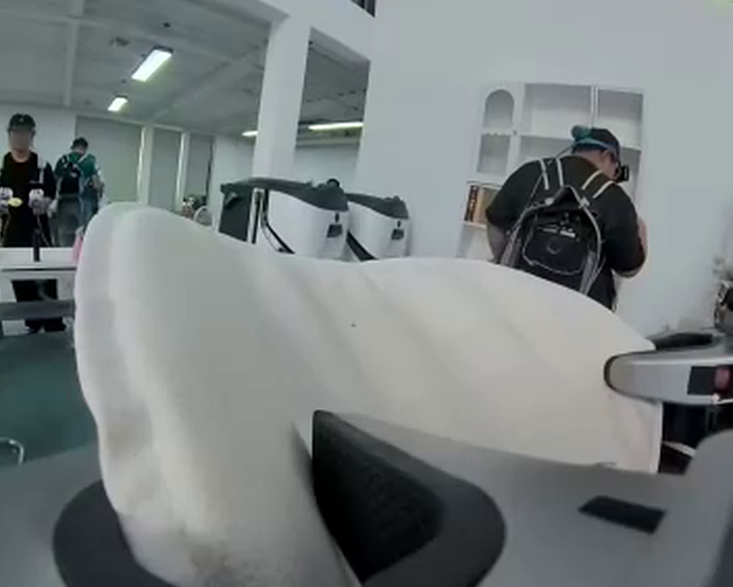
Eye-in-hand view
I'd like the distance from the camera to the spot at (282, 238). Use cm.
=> Roughly 150.6 cm.
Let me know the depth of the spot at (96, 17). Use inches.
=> Roughly 61.2 in.
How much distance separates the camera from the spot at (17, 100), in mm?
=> Roughly 2615 mm.
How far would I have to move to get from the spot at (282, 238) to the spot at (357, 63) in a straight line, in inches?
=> Roughly 85.4 in.
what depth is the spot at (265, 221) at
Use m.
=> Roughly 1.510 m.
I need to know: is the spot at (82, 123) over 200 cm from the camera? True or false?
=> True.
